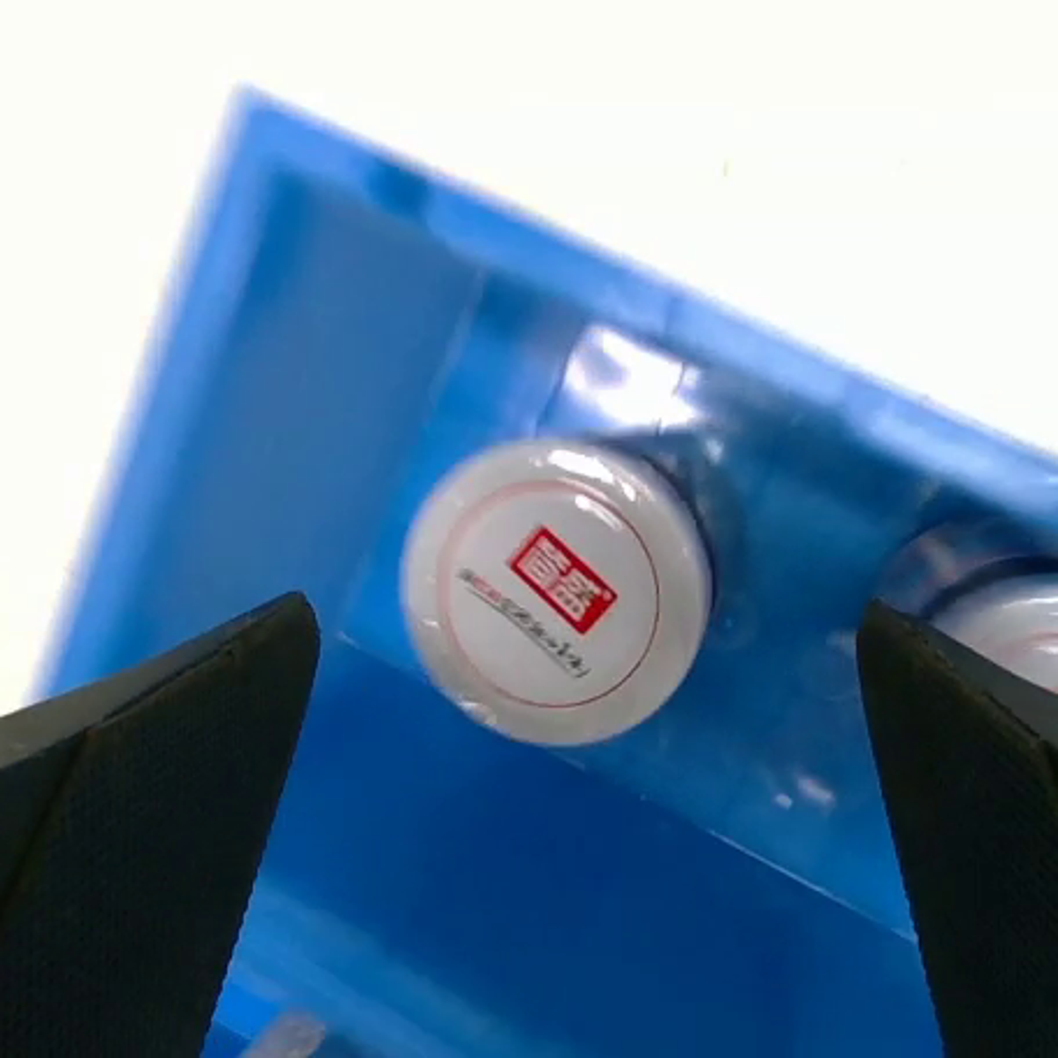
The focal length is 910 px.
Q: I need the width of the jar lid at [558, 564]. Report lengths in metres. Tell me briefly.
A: The physical width of the jar lid at [558, 564] comes out to 0.063 m.
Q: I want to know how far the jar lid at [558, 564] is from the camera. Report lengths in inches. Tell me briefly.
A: The jar lid at [558, 564] is at a depth of 7.1 in.
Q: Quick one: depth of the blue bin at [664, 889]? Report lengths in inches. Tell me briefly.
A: The depth of the blue bin at [664, 889] is 9.8 in.
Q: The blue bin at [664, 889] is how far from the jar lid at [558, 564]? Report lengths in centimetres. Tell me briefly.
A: The distance from the jar lid at [558, 564] to the blue bin at [664, 889] is 11.9 cm.
